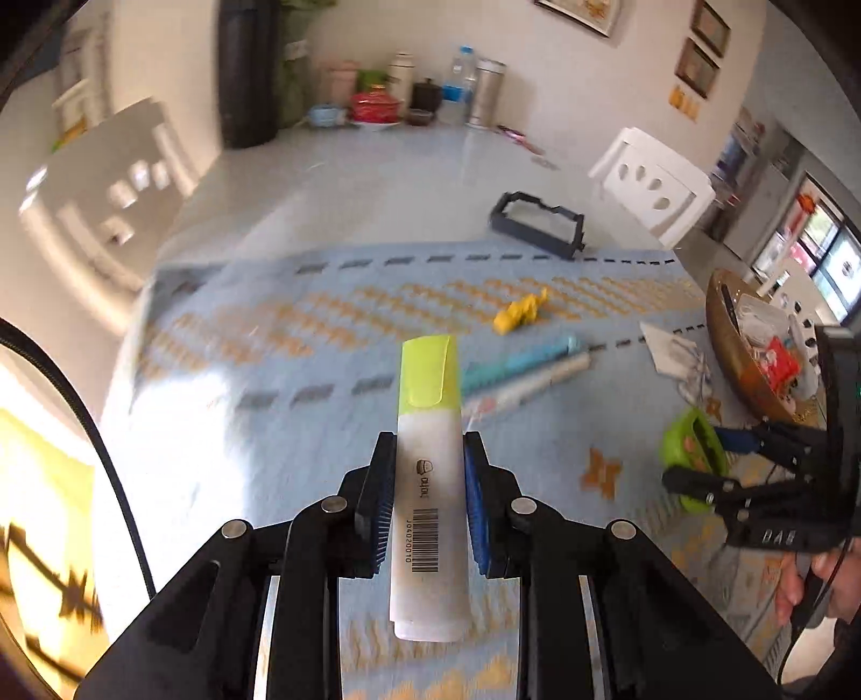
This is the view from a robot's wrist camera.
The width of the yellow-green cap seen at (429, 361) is 2.3 centimeters.
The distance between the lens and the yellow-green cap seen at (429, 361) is 13.2 centimeters.
